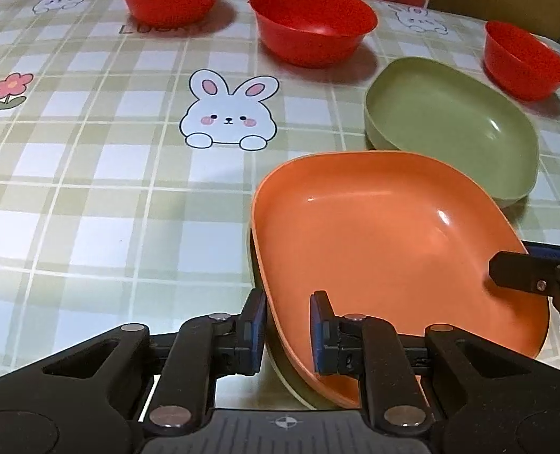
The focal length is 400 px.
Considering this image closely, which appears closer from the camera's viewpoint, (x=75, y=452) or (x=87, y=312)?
(x=75, y=452)

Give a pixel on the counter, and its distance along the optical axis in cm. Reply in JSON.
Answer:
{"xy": [81, 191], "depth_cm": 23.8}

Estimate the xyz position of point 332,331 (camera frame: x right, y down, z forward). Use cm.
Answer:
(1.5, 3.0, 10.8)

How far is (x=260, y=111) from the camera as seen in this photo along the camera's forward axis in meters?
0.303

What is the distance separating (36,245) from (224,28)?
0.942ft

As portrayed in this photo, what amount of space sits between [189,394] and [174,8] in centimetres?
37.2

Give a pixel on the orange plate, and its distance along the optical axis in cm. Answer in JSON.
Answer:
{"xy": [379, 238], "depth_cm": 22.5}

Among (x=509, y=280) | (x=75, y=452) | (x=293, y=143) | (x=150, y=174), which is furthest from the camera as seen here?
(x=293, y=143)

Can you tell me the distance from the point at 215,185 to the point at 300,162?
0.062 meters

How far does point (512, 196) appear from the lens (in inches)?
10.73

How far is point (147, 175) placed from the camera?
0.828ft

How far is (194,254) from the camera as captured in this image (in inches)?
8.89

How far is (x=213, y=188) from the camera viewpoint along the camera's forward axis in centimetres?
25.4

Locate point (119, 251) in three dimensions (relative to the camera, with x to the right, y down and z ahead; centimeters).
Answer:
(-9.5, 1.5, 21.9)

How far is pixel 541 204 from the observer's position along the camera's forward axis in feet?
0.951

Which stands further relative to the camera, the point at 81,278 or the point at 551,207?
the point at 551,207

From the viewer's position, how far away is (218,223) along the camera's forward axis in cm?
24.0

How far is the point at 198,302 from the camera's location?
209 mm

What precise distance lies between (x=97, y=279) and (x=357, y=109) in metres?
0.244
